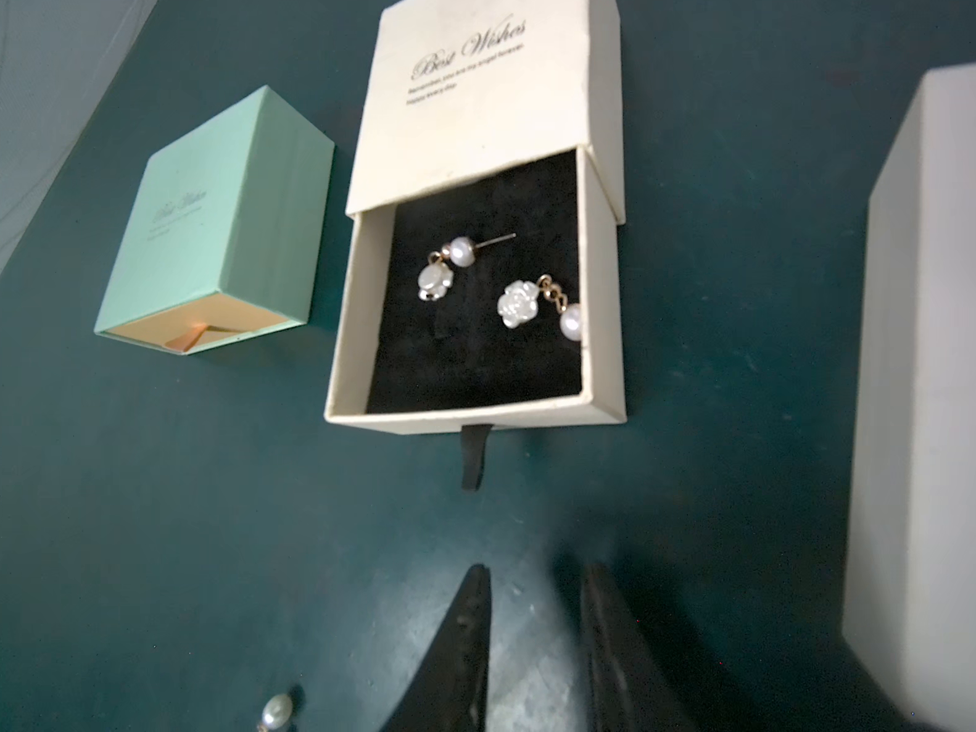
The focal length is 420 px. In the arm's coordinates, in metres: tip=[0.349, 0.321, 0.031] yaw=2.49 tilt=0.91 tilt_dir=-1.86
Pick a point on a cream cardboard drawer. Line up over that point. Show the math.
Cream cardboard drawer: at (474, 418)
Where the gripper would land: (551, 584)
Error right in the picture ~ -0.008 m
Error up in the picture ~ 0.037 m
Picture right, in the arm's axes = (cos(yaw), sin(yaw)) = (cos(2.49), sin(2.49)) = (-0.795, 0.606)
Picture up, in the arm's axes = (-sin(yaw), cos(yaw)) = (-0.606, -0.795)
Move = error right * picture right + error up * picture up = -0.008 * (-0.795, 0.606) + 0.037 * (-0.606, -0.795) = (-0.016, -0.034) m
New position = tip + move = (0.349, 0.321) + (-0.016, -0.034) = (0.333, 0.287) m
Distance to move = sqrt((-0.016)**2 + (-0.034)**2) = 0.038 m
Lined up to begin with (within 0.02 m)? 0.038 >= 0.02, so no
